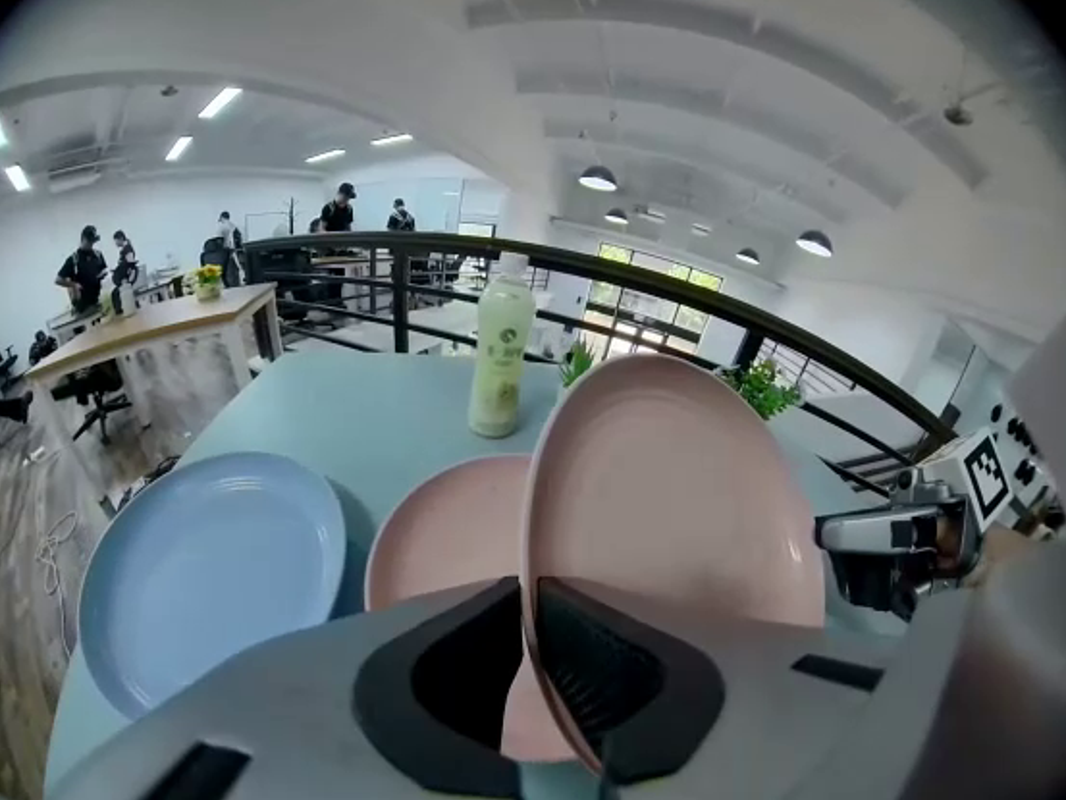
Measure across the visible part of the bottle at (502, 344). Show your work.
Real size ≈ 19.0 cm
Opposite edges: (494, 437), (509, 276)
Size in pixels = √((509 - 494)² + (437 - 276)²) = 162 px
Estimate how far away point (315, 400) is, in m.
0.373
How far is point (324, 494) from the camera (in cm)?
21.3
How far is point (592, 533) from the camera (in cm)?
13.1
